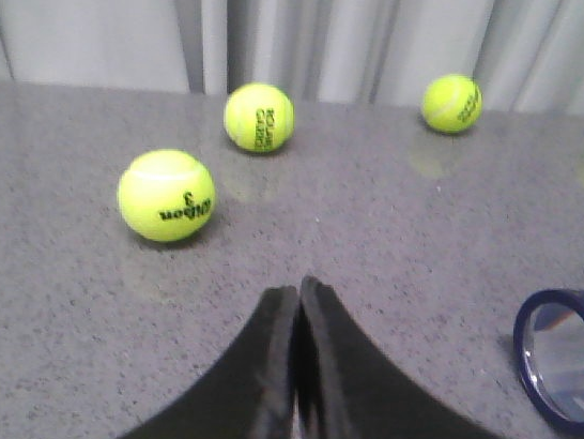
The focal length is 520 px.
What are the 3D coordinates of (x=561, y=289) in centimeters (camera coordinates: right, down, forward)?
(14.7, 3.8, 29.0)

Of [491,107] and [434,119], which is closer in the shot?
[434,119]

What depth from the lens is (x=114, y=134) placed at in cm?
52.2

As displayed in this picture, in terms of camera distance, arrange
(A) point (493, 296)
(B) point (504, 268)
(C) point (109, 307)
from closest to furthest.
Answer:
(C) point (109, 307)
(A) point (493, 296)
(B) point (504, 268)

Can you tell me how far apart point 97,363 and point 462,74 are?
53.6 cm

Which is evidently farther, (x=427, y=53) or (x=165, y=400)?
(x=427, y=53)

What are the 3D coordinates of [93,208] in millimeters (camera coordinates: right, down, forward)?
(-159, -9, 423)

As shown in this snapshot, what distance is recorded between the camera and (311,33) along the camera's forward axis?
0.621 m

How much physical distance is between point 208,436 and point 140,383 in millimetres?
257

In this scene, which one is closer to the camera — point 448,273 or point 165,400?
point 165,400

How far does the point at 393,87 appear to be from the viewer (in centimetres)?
66.8

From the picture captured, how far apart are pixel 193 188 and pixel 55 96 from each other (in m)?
0.306

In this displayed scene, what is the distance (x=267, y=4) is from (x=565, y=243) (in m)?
0.392

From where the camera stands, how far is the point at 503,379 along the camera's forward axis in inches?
12.83

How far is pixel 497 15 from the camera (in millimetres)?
623

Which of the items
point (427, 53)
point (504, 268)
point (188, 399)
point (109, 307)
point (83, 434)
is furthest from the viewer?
point (427, 53)

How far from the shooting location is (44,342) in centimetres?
31.7

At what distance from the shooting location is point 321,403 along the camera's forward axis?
8.2 centimetres

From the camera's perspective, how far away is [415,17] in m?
0.615

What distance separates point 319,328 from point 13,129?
510 mm

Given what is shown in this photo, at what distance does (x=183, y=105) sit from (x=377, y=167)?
9.22 inches

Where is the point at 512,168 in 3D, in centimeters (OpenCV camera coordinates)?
(23.1, -5.3, 54.7)

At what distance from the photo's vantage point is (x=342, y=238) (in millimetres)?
423
